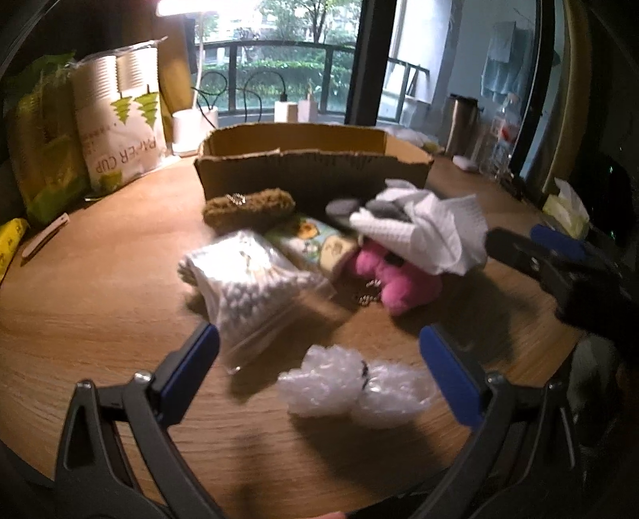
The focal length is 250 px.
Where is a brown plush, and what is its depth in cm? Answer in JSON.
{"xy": [264, 208], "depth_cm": 18.7}
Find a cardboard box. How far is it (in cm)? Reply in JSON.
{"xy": [318, 163], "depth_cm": 21.6}
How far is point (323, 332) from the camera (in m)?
0.160
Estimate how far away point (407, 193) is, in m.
0.199
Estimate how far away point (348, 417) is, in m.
0.118
